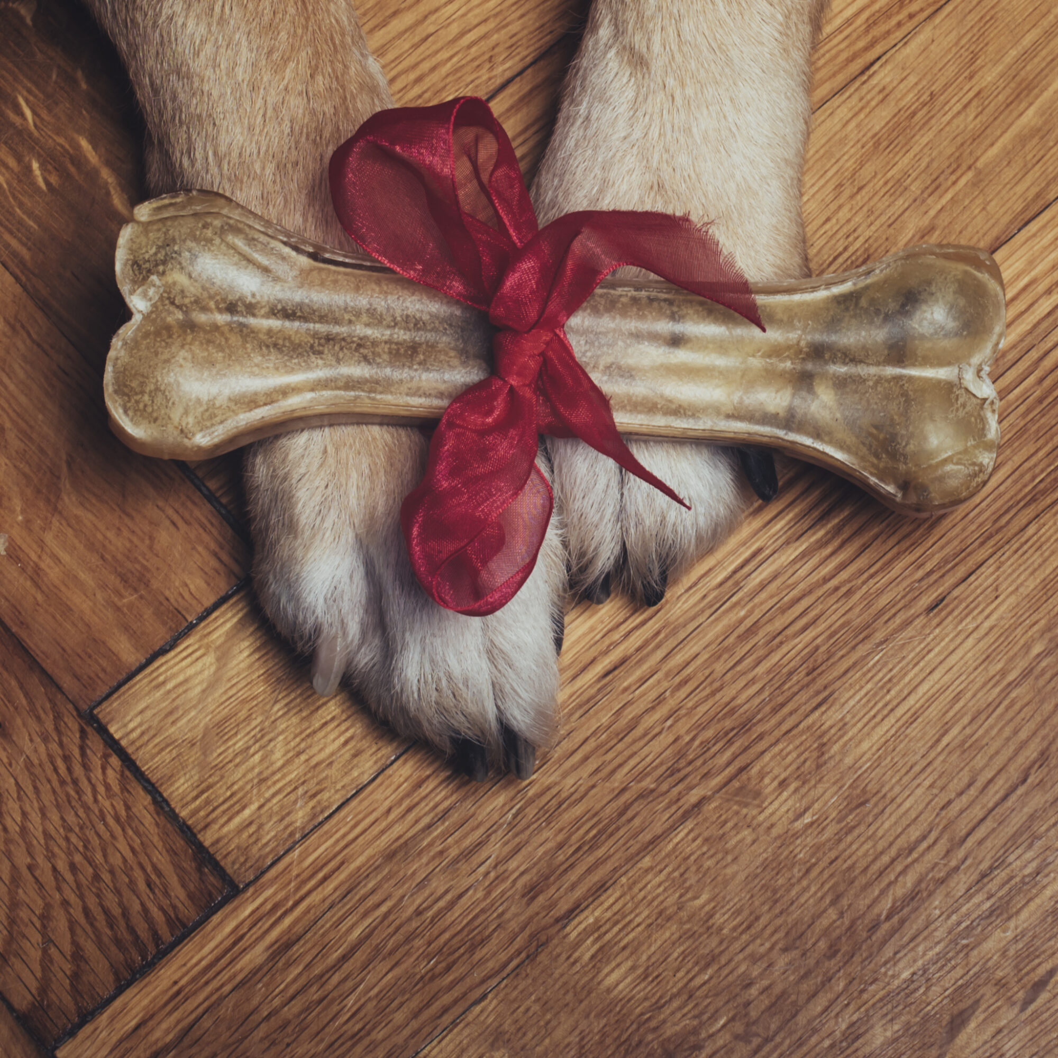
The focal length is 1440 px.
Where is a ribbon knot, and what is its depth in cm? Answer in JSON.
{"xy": [529, 293], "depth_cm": 32.4}
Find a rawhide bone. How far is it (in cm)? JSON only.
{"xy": [637, 344], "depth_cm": 33.4}
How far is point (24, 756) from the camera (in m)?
0.38
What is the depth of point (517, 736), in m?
0.37
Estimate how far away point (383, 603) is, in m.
0.35
